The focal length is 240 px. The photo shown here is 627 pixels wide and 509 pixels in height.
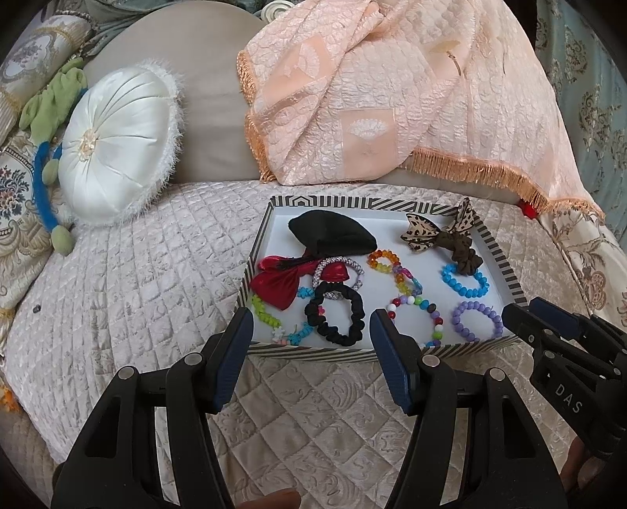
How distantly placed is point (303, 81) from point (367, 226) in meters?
0.275

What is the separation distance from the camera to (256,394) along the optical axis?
0.186 meters

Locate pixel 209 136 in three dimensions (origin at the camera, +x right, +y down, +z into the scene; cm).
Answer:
(-22.3, -26.6, 45.1)

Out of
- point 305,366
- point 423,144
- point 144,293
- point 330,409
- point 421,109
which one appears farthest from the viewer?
point 423,144

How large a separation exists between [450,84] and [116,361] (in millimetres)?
653

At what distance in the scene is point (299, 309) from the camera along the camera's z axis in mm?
249

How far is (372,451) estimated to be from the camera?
0.480 ft

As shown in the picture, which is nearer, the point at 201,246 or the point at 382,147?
the point at 201,246

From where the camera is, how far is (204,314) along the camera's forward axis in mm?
247

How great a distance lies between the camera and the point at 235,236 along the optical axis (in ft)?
1.122

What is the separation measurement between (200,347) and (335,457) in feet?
0.549

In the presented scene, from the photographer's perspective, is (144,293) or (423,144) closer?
(144,293)

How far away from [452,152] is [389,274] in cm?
29.0

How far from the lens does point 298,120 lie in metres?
0.372

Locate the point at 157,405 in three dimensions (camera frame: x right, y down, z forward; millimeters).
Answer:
(-54, 53, 61)

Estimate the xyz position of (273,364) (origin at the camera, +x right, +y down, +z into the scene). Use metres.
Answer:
(-0.035, 0.101, 0.209)

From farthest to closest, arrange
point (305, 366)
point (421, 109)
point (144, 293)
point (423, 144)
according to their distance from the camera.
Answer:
point (423, 144)
point (421, 109)
point (144, 293)
point (305, 366)

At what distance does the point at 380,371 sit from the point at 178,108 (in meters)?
0.548

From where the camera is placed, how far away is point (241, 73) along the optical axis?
0.361m

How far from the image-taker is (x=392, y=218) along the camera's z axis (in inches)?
14.05

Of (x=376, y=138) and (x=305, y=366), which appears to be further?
(x=376, y=138)

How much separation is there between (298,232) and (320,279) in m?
0.060

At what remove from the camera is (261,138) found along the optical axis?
40.8 centimetres
